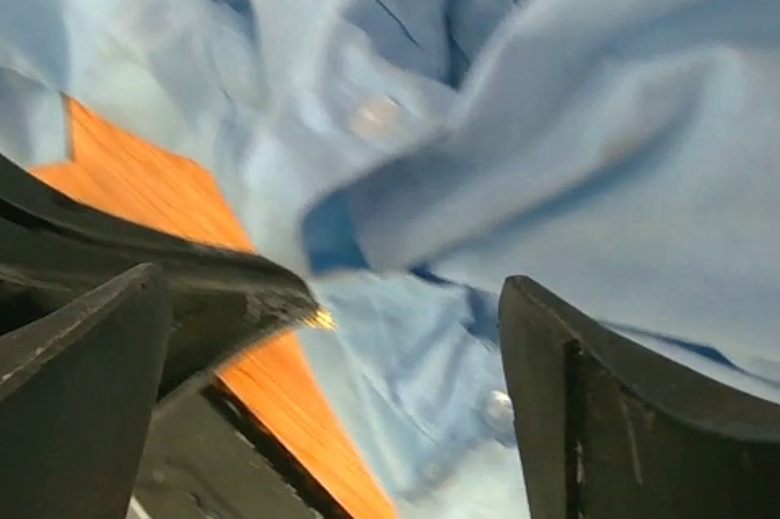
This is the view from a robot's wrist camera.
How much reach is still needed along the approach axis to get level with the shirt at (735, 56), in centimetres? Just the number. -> 6.7
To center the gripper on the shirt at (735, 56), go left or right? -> right
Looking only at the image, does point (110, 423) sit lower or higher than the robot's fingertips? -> lower
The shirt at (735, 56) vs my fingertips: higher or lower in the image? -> higher
